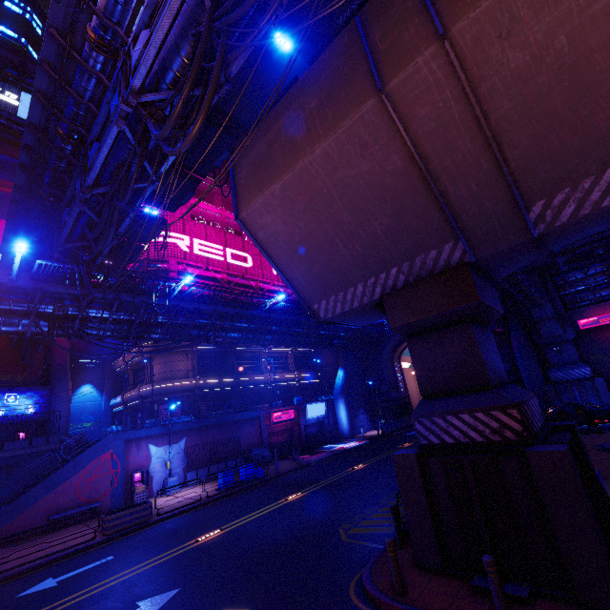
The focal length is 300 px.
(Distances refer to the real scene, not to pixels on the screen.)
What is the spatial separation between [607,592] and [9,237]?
105ft

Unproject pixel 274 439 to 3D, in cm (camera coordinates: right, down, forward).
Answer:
(-318, 1387, 3136)

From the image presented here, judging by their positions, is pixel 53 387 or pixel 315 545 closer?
pixel 315 545

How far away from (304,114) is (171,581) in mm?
14913

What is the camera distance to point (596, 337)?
28016mm

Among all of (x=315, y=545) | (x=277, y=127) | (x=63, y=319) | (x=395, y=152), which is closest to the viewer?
(x=395, y=152)

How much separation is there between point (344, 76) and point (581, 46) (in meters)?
4.78

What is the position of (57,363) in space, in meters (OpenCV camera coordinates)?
(-25.58, 6.06, 31.55)

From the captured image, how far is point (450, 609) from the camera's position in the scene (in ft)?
20.5

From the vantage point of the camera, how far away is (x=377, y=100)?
279 inches

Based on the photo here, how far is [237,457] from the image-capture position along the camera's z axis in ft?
88.2

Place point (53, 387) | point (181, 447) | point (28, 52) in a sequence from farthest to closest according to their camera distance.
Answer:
point (28, 52)
point (53, 387)
point (181, 447)

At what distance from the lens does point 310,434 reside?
35.2 m

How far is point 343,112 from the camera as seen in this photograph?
7719 millimetres

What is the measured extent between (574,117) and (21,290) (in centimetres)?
2215

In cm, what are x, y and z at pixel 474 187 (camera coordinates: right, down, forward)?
(410, -285, 738)

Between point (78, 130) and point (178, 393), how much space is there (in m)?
24.4

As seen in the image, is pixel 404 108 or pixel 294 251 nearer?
pixel 404 108

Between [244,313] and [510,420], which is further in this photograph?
[244,313]

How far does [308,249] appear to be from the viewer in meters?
10.2

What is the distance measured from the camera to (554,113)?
20.1 feet

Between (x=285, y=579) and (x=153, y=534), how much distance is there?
9.23m

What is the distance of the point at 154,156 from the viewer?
11805 millimetres
